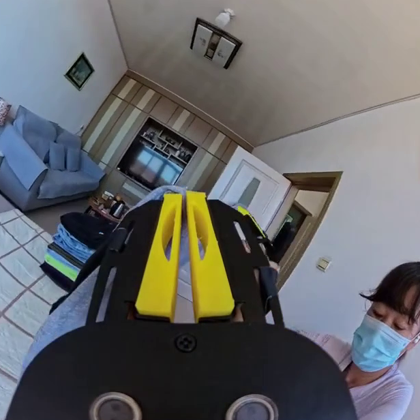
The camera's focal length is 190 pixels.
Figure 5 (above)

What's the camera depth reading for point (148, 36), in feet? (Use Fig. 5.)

The distance from the camera to point (148, 36) is 6.5ft.

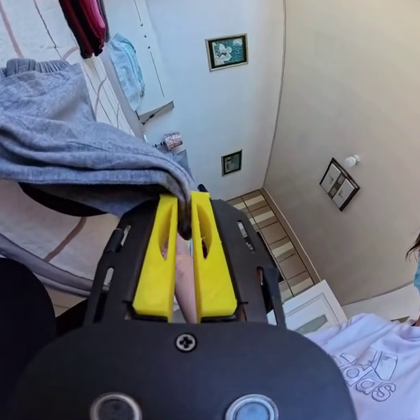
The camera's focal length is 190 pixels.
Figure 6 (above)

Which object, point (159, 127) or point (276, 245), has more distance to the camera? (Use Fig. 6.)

Of point (159, 127) and point (276, 245), the more distant from the viewpoint is point (276, 245).

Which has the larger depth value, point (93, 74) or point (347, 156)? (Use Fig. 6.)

Of point (93, 74) and point (347, 156), the one farther from the camera is point (347, 156).

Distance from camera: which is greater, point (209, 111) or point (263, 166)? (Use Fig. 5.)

Out of point (209, 111) and point (263, 166), the one further from the camera is point (209, 111).

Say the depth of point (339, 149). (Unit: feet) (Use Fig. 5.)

The distance between the camera and point (339, 149) comes out to 5.4ft.

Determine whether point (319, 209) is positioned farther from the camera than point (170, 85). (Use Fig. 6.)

yes

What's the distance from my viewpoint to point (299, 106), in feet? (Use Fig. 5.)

Point (299, 106) is at a depth of 6.8ft.

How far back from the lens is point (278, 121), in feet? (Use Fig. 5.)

In camera coordinates, point (278, 121) has a depth of 8.8ft.

